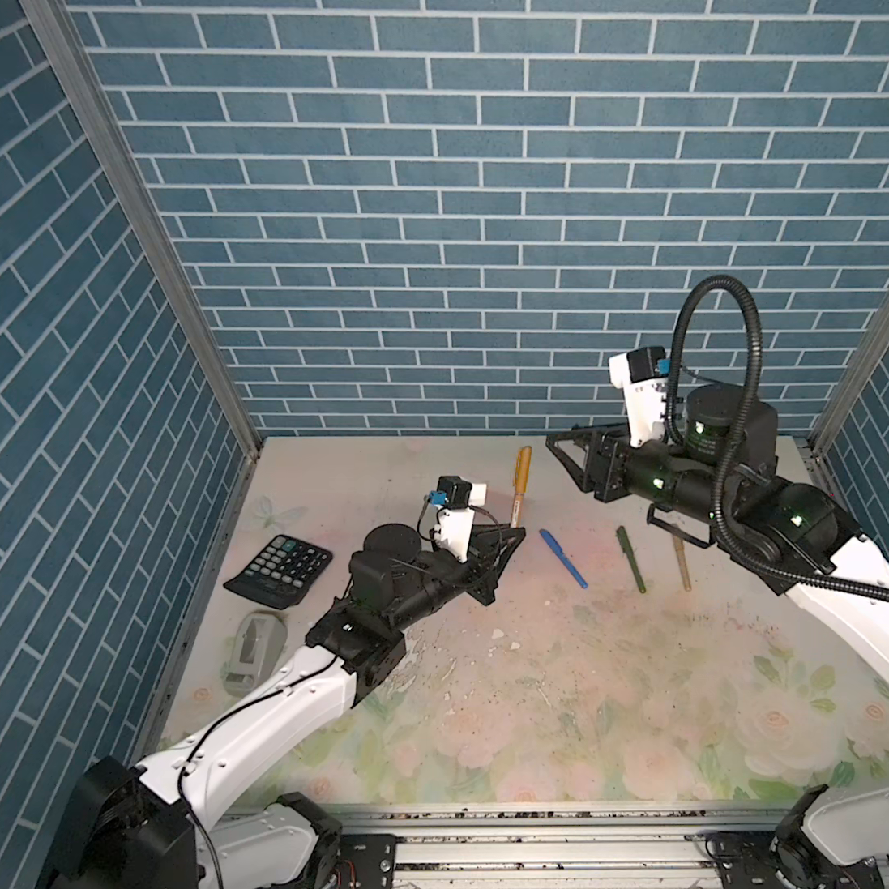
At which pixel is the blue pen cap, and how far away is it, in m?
(549, 540), 1.078 m
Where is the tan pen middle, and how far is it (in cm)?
(677, 536), 55.0 cm
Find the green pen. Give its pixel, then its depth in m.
(624, 540), 1.073 m
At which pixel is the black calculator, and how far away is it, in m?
(281, 574), 1.007 m
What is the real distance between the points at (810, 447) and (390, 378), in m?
0.888
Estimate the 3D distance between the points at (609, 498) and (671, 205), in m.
0.565
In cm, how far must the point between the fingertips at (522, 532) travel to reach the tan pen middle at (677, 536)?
24.2
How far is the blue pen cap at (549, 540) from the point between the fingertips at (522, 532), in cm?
33.7
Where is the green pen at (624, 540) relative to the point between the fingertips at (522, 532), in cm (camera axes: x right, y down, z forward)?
18.8, 3.5, 32.6
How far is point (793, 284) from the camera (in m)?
1.003
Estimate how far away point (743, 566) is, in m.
0.494
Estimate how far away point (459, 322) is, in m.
1.056
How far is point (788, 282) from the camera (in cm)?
100.0
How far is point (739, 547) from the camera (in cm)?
48.5
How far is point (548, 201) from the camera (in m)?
0.892
